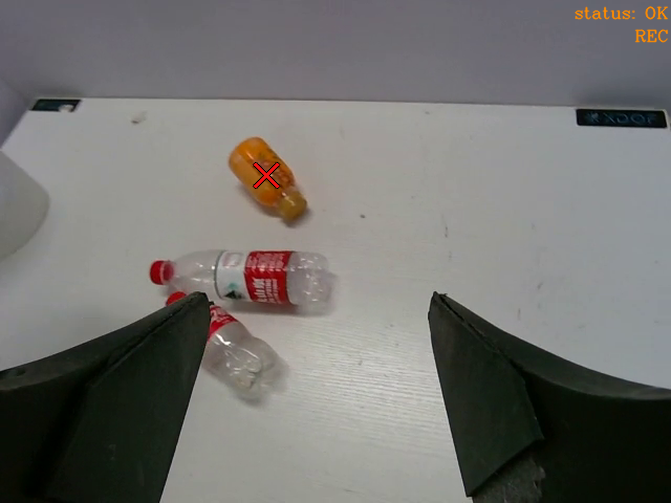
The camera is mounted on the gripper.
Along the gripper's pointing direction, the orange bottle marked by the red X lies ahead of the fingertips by three hundred forty-three millimetres.
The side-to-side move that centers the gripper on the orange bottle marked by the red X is eighty-eight millimetres to the left.
